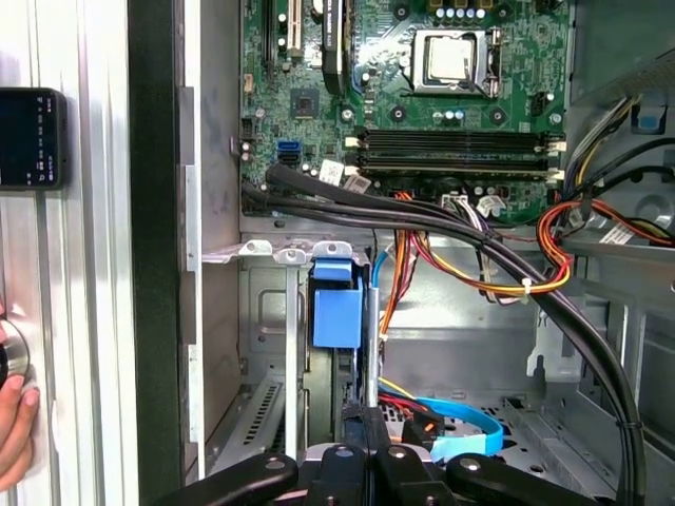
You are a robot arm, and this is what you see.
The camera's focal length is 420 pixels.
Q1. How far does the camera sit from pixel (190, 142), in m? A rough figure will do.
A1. 0.17 m

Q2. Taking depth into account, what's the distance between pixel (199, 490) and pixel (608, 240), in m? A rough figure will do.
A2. 0.29 m

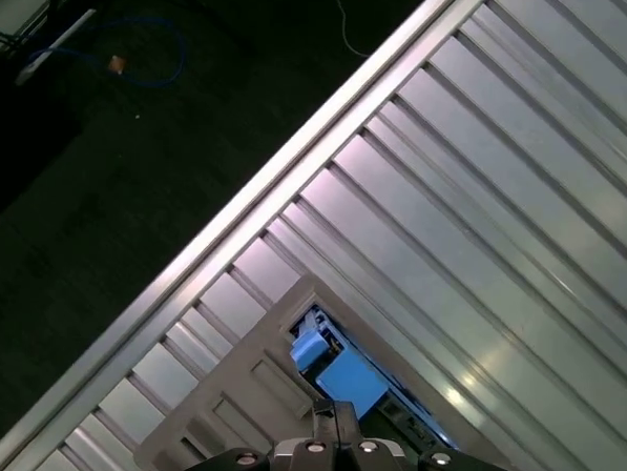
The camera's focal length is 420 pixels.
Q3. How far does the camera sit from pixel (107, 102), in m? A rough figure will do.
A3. 1.14 m

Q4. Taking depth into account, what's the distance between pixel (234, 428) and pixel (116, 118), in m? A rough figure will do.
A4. 1.07 m

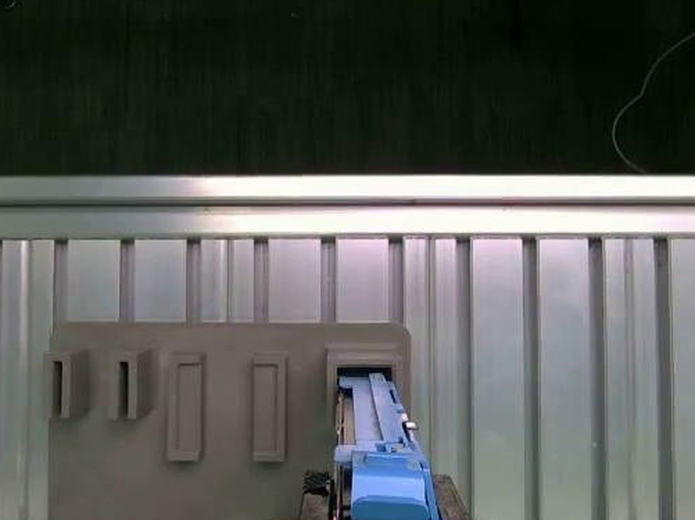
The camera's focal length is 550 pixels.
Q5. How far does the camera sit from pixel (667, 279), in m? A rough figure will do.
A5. 0.33 m

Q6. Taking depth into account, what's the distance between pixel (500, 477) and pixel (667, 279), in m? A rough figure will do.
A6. 0.16 m

